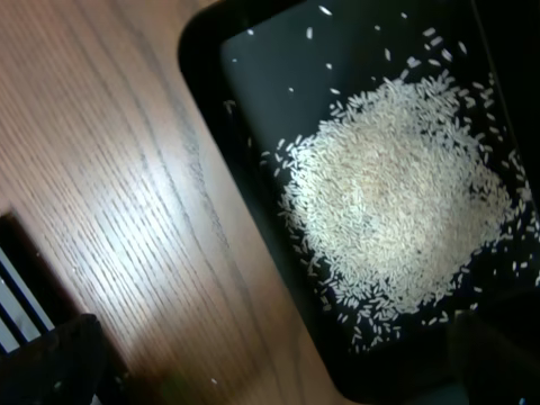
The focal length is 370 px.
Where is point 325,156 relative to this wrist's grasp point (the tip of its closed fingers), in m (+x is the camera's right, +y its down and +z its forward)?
(0.037, -0.064, 0.149)

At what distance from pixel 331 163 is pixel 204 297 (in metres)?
0.14

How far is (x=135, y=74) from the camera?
24.0 cm

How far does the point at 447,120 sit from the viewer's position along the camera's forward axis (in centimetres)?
23.6

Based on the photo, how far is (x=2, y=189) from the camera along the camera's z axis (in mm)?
263

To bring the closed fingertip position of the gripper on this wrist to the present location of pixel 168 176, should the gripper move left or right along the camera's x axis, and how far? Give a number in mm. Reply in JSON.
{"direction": "left", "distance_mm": 71}

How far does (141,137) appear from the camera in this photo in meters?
0.25

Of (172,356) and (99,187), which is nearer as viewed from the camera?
(99,187)

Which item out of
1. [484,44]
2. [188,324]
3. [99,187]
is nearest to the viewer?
[484,44]

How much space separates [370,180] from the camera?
9.71 inches

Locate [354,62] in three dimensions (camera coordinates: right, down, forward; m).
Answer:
(0.054, -0.088, 0.230)

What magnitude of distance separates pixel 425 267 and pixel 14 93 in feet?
1.01

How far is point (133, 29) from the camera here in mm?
233

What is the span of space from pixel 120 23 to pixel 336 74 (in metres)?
0.14

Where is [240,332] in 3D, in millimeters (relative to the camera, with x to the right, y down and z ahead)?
(-23, 101, 285)

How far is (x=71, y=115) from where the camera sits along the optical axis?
248 millimetres

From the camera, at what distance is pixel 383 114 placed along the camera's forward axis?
0.775ft

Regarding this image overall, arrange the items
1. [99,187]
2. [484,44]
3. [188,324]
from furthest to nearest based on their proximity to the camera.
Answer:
[188,324]
[99,187]
[484,44]

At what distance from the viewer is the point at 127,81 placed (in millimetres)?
241

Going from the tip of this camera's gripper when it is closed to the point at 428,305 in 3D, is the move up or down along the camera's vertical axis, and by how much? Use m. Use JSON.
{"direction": "down", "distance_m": 0.043}

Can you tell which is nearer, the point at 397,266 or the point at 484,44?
the point at 484,44

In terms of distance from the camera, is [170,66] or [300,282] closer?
[170,66]

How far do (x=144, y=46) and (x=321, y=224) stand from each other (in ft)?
0.54

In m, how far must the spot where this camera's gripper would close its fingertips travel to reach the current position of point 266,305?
0.19

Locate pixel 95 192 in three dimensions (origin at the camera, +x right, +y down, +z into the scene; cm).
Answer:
(-12.5, -0.7, 26.1)

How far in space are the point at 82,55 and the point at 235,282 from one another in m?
0.19

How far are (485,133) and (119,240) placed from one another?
0.26 metres
